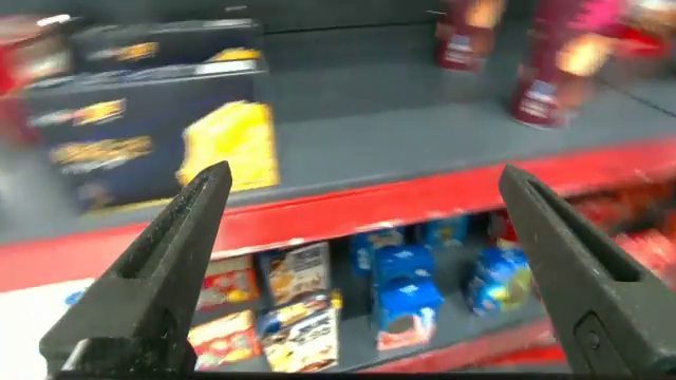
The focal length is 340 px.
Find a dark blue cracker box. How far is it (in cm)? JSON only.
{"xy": [134, 127], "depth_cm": 25.2}
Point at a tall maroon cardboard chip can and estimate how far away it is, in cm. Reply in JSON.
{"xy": [576, 25], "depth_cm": 33.0}
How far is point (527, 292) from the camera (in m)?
0.661
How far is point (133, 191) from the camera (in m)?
0.281
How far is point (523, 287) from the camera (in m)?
0.648
